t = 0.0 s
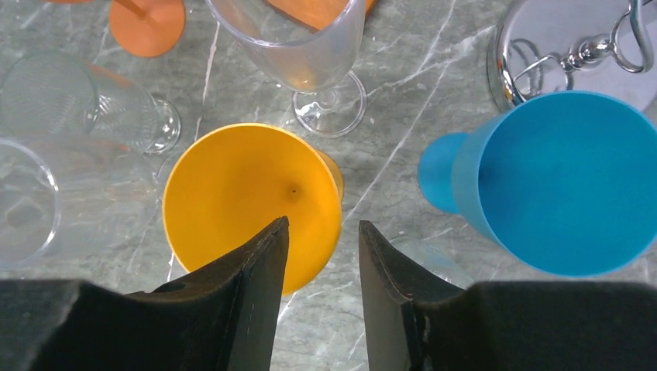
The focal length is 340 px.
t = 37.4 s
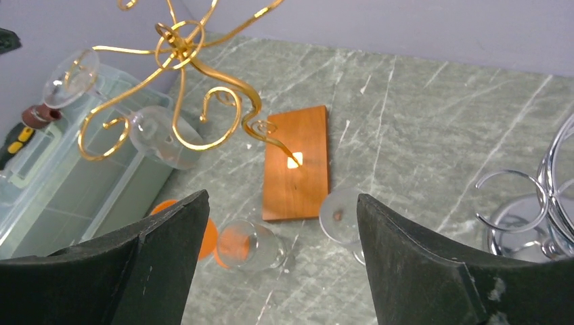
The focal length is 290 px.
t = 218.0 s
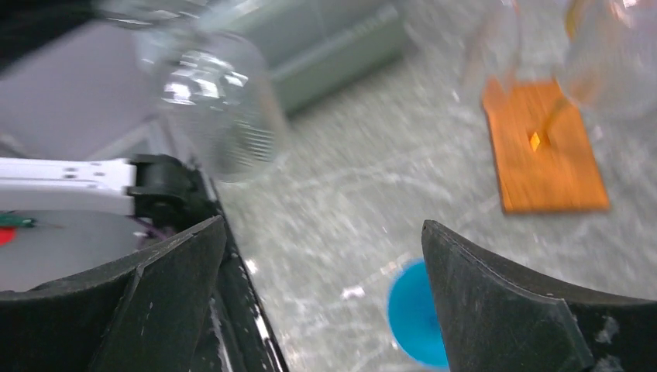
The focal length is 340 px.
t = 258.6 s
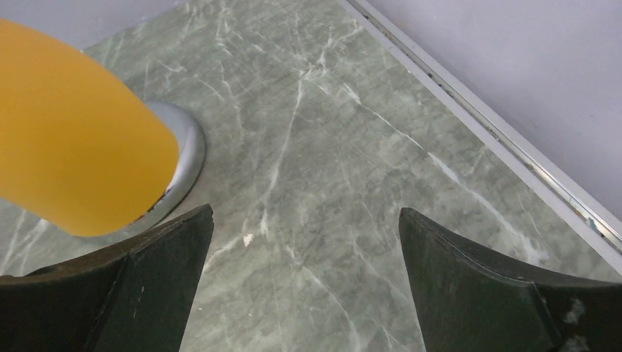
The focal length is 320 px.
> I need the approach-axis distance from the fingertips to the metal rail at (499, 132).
116 mm
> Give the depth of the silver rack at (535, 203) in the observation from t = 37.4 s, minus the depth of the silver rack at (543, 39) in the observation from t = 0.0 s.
96 mm
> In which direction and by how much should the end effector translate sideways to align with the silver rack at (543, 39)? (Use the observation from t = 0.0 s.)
183 mm right
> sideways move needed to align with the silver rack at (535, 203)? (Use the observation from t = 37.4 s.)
324 mm right
